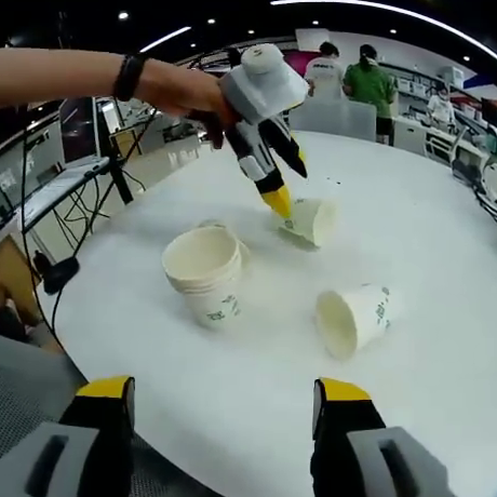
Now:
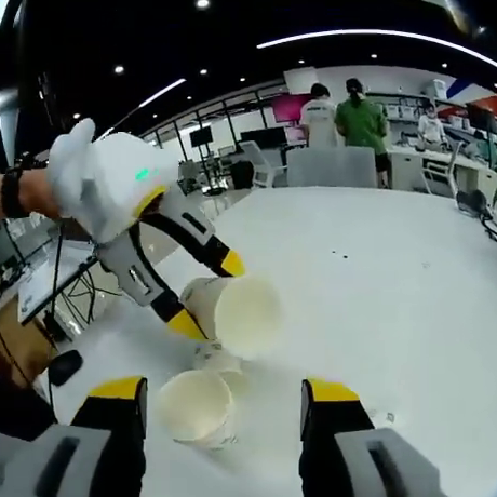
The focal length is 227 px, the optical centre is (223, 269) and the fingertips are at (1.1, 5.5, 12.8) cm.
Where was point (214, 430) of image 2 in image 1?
[217, 277]
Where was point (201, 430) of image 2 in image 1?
[202, 270]
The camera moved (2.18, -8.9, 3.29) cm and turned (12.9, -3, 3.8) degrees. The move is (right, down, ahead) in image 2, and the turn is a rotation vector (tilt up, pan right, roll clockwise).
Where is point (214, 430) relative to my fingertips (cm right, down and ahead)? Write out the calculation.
In image 1: (217, 277)
Lens distortion: too large to triangulate
Estimated depth ~ 15.6 cm
Right of the camera ~ -0.7 cm
Down from the camera ~ 13.6 cm
From the fingertips = (right, down, depth) - fingertips = (-0.7, 13.6, 15.6) - (1.1, 5.5, 12.8) = (-1.8, 8.1, 2.8) cm
If I closed now, would that point be between the fingertips? no
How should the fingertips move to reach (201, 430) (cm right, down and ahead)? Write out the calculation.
In image 1: (202, 270)
Lens distortion: too large to triangulate
Estimated depth ~ 15.9 cm
Right of the camera ~ -1.9 cm
Down from the camera ~ 13.9 cm
From the fingertips = (right, down, depth) - fingertips = (-1.9, 13.9, 15.9) - (1.1, 5.5, 12.8) = (-3.0, 8.4, 3.1) cm
If I closed now, would that point be between the fingertips? no
